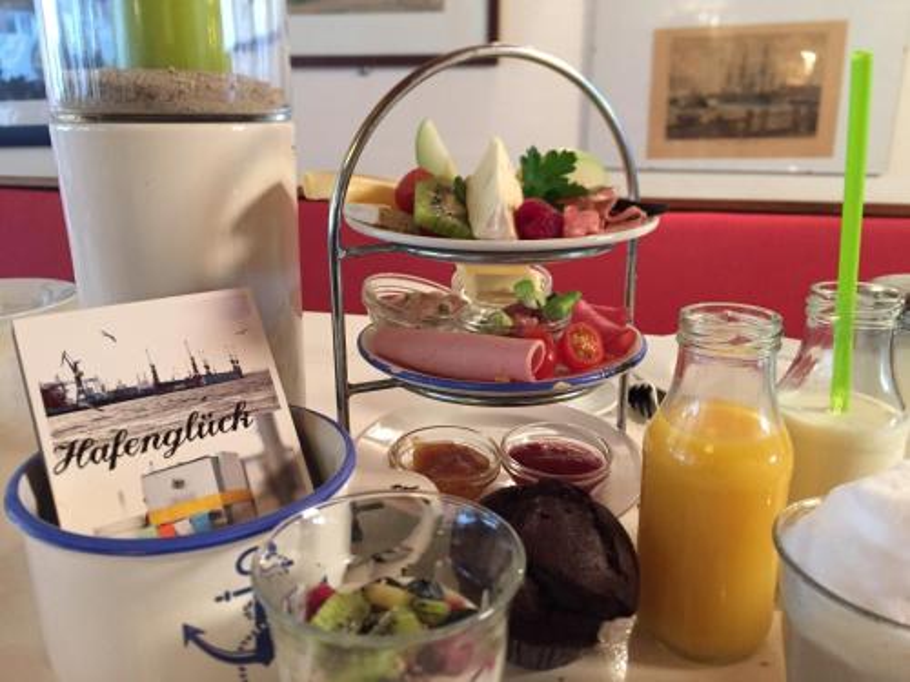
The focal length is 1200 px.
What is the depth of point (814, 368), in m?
0.778
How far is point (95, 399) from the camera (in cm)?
69.1
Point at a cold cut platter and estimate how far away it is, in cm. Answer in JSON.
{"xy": [481, 362], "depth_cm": 80.0}
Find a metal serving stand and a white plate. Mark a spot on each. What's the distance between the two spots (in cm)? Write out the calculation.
Metal serving stand: pixel (466, 255), depth ≈ 78.9 cm
White plate: pixel (501, 244), depth ≈ 77.0 cm
Difference in the image plane ≈ 2.3 cm
Depth difference = 78.9 - 77.0 = 1.9 cm
Straight-line distance = √(difference in the image plane² + depth difference²) = √(2.3² + 1.9²) = 3.0 cm
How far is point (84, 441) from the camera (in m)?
0.680
